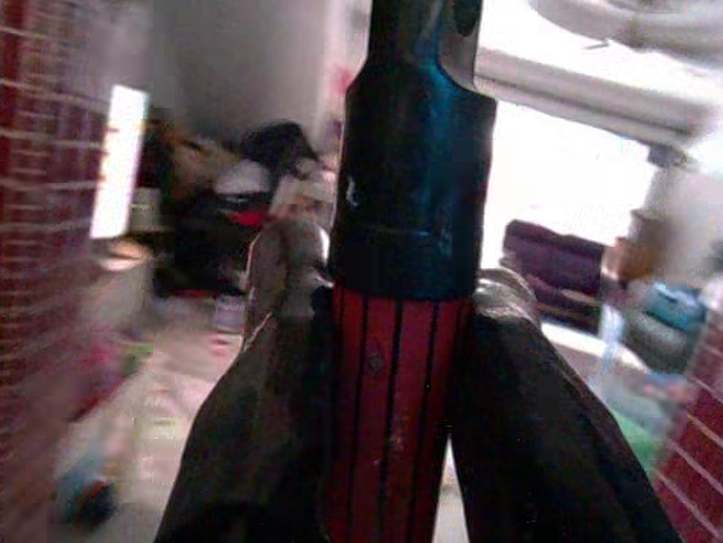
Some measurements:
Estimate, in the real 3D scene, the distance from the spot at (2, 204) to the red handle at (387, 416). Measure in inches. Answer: 22.6 inches
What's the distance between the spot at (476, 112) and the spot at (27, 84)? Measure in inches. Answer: 23.1 inches
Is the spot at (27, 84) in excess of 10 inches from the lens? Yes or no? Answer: yes
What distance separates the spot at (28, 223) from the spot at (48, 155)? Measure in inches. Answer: 2.9 inches
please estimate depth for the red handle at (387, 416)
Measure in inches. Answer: 3.1 inches
